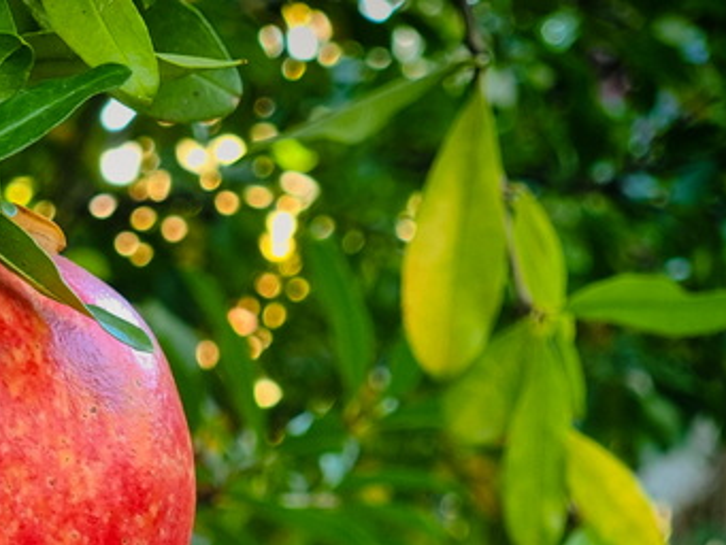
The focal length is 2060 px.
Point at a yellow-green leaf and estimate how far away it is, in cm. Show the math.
Position in the image: (456, 248)
Edge pixels: (439, 375), (477, 90)
Size in pixels = √((477 - 439)² + (375 - 90)²) = 288 px
Physical size ≈ 6.5 cm
Distance = focal length · physical size / size in pixels = 2060 · 6.5 / 288 = 46.5 cm
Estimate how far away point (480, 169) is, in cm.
45.9
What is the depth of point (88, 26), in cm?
32.5
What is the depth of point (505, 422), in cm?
51.2
